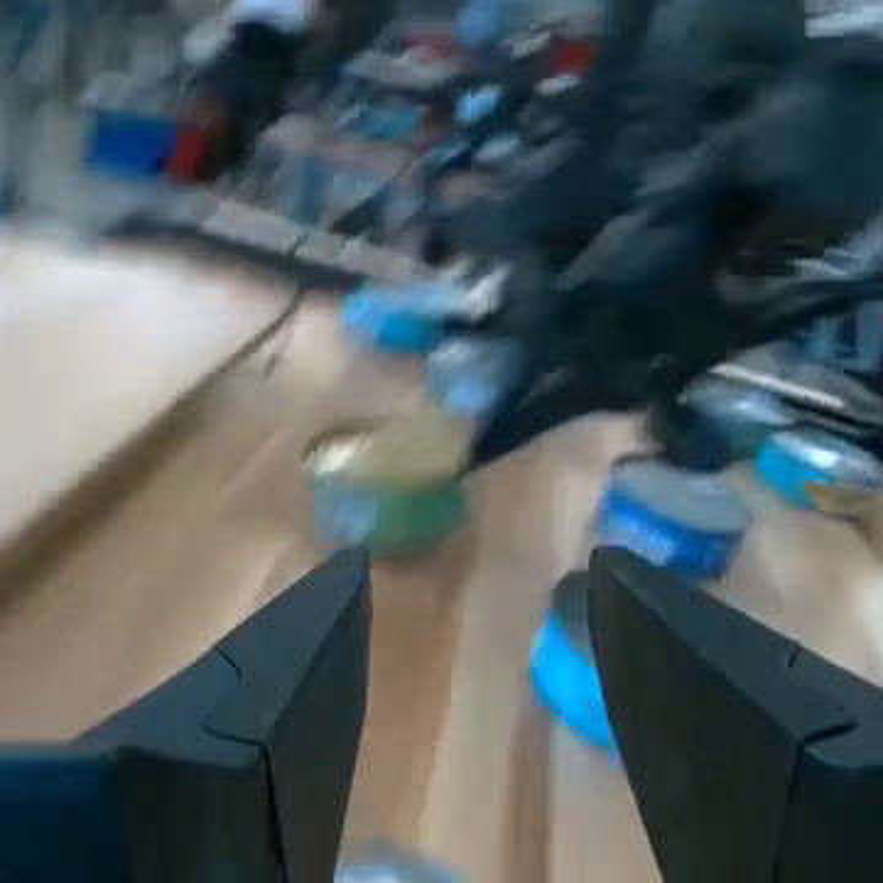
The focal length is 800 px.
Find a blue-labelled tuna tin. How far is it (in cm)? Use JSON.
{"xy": [670, 513], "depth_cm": 43.8}
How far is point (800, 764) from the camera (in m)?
0.059
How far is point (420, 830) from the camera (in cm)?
25.6
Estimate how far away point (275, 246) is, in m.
0.752
